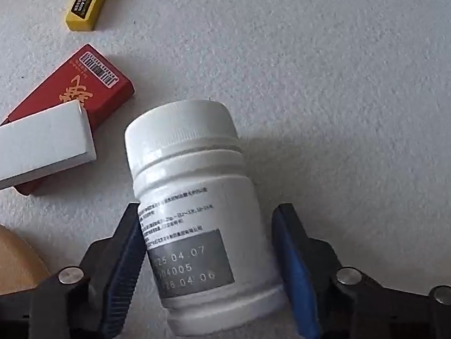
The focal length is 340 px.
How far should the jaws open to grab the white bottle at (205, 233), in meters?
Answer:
About 0.035 meters.
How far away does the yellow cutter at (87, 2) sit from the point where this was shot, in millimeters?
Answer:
That's 160 millimeters.
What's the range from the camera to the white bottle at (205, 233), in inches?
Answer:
Looks like 3.4 inches.
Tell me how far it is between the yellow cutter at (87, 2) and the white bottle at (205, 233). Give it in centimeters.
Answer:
13.5 centimeters
